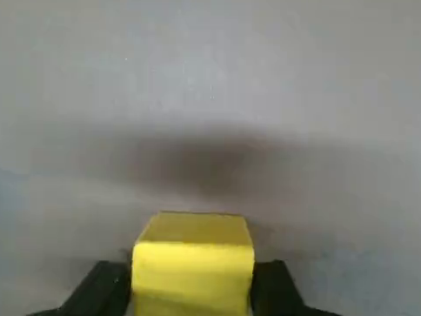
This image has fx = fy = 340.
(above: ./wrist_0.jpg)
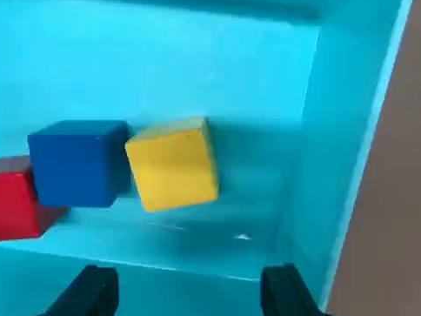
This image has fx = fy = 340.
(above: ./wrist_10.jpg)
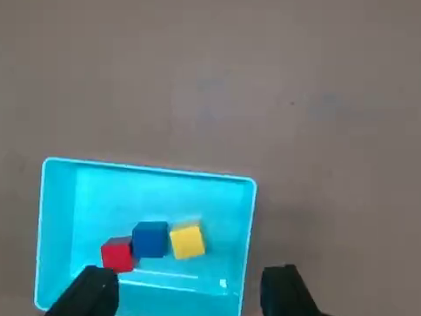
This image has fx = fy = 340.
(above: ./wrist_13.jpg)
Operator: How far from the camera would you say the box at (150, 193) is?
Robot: 0.594m
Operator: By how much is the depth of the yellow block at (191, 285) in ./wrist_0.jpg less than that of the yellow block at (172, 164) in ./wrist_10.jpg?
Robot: 0.072m
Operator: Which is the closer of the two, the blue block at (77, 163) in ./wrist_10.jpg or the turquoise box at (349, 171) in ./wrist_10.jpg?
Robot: the turquoise box
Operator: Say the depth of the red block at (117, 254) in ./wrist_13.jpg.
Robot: 0.551m
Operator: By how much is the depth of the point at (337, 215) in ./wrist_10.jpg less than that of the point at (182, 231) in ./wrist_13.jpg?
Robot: 0.377m
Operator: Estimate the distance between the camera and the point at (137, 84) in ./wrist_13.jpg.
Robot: 0.585m
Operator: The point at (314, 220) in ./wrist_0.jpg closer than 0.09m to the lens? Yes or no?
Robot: no
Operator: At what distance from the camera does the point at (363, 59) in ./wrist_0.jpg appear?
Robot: 0.173m
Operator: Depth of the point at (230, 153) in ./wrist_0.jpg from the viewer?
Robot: 0.178m
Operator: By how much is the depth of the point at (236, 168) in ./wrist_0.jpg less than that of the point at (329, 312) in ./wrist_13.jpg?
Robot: 0.421m
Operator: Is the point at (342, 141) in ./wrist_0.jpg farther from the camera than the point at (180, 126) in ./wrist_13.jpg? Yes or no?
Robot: no
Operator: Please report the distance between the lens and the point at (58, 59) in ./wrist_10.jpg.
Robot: 0.245m
